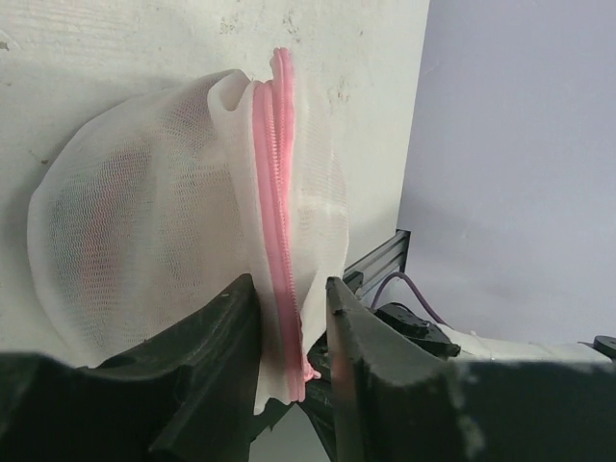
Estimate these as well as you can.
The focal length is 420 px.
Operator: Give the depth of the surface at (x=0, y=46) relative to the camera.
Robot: 0.170 metres
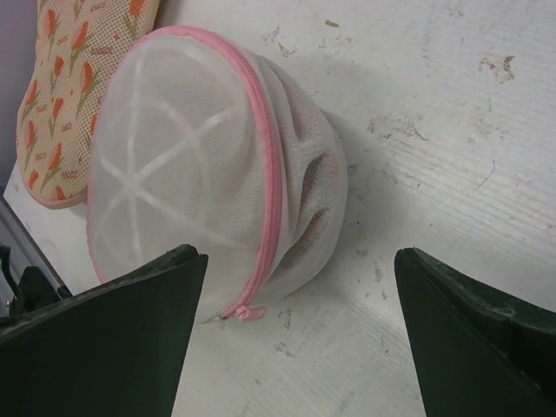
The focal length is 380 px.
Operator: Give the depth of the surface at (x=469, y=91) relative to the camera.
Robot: 0.212 metres
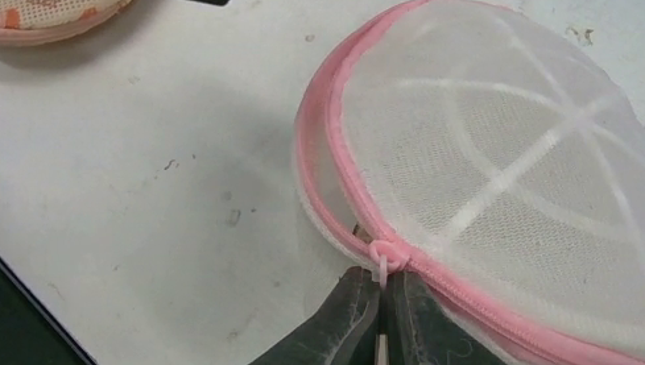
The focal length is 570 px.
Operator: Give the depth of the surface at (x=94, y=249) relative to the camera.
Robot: 0.360 metres
